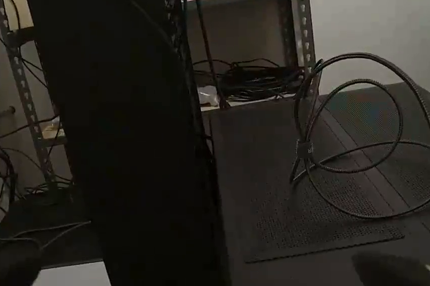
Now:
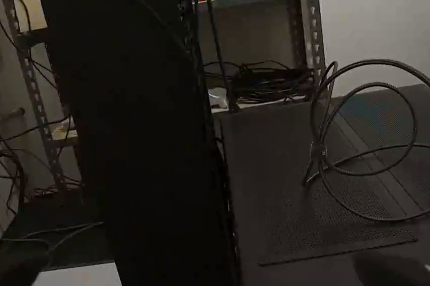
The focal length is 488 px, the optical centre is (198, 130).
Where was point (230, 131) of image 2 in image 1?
[219, 129]
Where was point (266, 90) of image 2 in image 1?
[256, 88]
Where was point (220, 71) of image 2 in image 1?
[209, 69]
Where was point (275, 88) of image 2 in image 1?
[265, 86]
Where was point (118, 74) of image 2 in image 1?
[105, 72]
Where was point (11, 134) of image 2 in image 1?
[1, 133]
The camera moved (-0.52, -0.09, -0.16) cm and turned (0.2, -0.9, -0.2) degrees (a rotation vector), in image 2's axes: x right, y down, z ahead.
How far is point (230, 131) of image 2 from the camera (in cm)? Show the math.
Same point in image 1: (219, 129)
Lens distortion: small
Without the rotation = (219, 129) rotated by (-0.2, 0.9, 0.2) degrees = (227, 131)
Parallax in x = 227 - 230 = -3 px, too small to triangulate
Estimated depth ≈ 71.5 cm
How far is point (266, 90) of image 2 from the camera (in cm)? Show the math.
Same point in image 1: (256, 88)
Lens distortion: small
Without the rotation = (256, 88) rotated by (-0.2, 0.9, 0.2) degrees = (264, 90)
Parallax in x = 264 - 266 = -2 px, too small to triangulate
Estimated depth ≈ 165.2 cm
